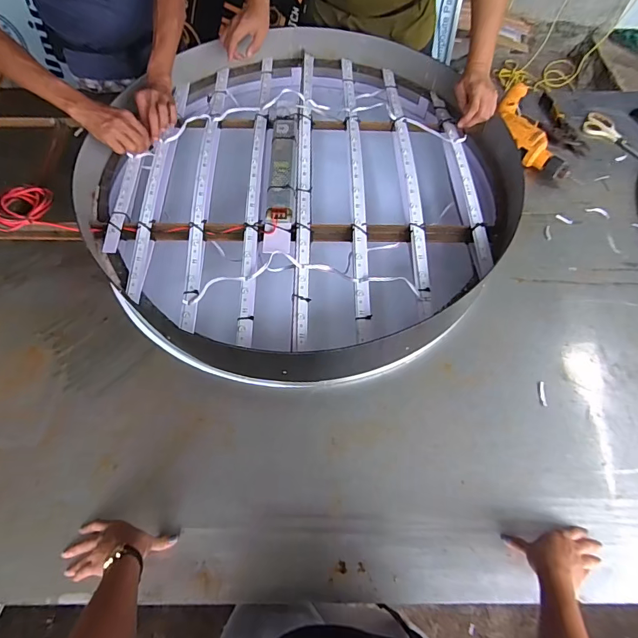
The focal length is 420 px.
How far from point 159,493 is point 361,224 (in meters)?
0.614

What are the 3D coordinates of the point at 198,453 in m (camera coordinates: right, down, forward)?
(-0.213, 0.238, 0.740)

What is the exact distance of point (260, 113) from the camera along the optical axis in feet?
3.276

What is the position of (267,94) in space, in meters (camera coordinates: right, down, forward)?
(-0.133, -0.578, 1.075)

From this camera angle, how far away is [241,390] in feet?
2.555

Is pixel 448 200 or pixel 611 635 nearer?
pixel 448 200

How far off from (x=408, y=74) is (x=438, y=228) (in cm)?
50.1

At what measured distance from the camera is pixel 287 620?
0.591 m

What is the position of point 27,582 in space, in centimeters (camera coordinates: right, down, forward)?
(-44.5, 40.2, 63.8)

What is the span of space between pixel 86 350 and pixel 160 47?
0.699 meters

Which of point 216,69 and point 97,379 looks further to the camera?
point 216,69

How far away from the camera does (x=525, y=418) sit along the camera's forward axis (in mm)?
756

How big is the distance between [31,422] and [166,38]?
866 millimetres

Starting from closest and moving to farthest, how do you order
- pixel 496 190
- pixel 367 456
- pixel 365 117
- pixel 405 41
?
pixel 367 456
pixel 496 190
pixel 365 117
pixel 405 41

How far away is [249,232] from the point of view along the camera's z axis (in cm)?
81.9

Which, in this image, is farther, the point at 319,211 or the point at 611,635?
the point at 611,635

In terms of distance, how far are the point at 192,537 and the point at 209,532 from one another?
27mm

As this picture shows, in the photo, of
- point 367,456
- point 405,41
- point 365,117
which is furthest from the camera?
point 405,41

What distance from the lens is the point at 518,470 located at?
0.720 m

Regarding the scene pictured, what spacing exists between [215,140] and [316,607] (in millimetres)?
924

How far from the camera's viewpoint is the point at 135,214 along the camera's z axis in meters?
0.858

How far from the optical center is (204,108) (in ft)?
3.496

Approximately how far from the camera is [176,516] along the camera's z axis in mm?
694
